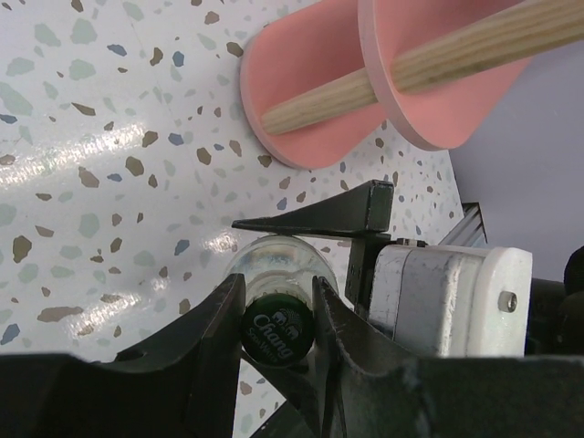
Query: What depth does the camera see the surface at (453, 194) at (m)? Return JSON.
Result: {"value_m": 0.708}
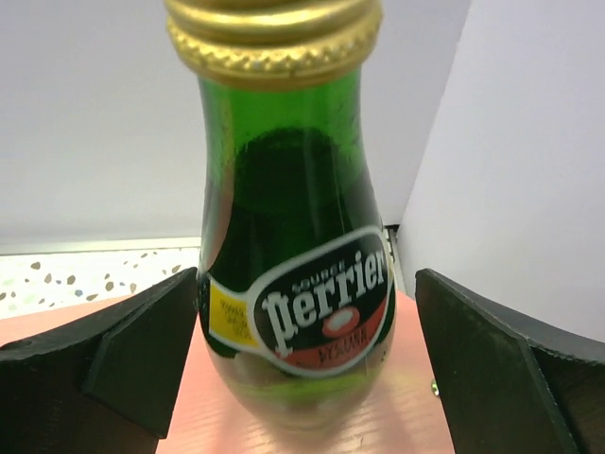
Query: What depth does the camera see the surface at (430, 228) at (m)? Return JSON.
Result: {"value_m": 0.559}
